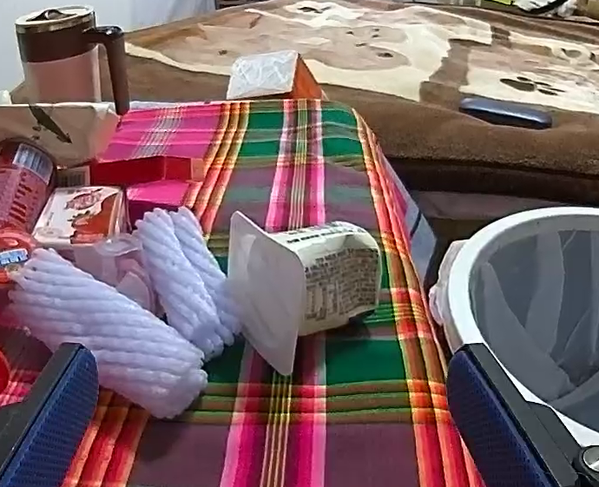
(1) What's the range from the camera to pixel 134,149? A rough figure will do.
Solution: approximately 48 cm
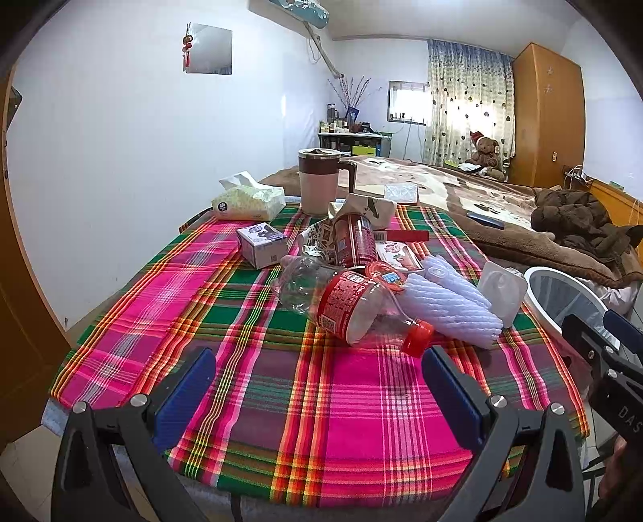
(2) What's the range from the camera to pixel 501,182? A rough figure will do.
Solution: approximately 144 cm
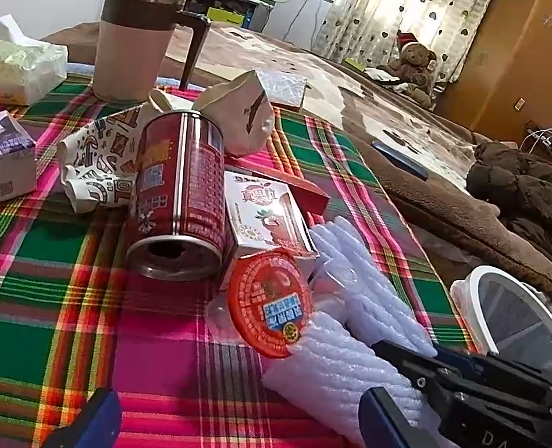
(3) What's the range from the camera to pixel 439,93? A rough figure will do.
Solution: approximately 240 cm
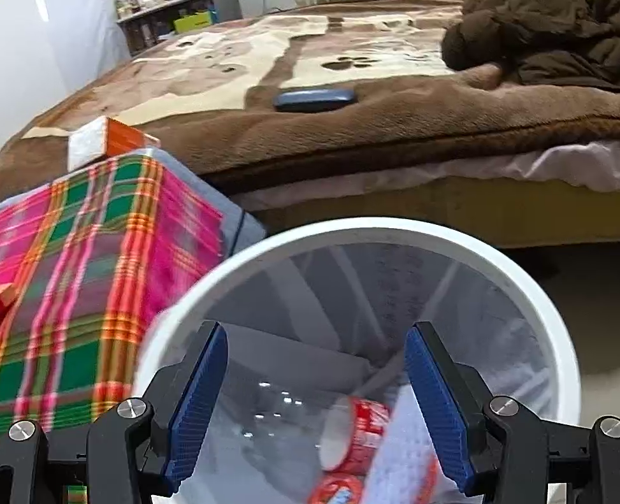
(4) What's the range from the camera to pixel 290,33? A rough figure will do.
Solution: approximately 119 cm
